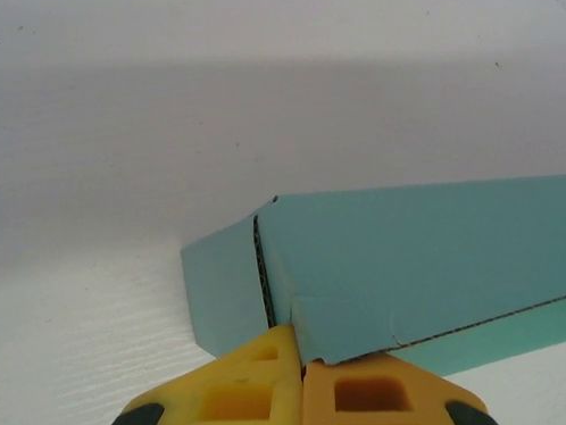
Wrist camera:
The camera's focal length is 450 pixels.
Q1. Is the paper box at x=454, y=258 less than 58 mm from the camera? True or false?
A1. False

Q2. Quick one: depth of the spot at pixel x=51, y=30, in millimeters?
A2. 177 mm

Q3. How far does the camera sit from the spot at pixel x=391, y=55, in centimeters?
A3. 23.6 cm

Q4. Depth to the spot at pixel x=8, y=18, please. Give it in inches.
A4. 6.8 in

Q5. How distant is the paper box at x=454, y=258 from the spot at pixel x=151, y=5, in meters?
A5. 0.169 m

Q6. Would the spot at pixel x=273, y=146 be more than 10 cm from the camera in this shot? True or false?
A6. True

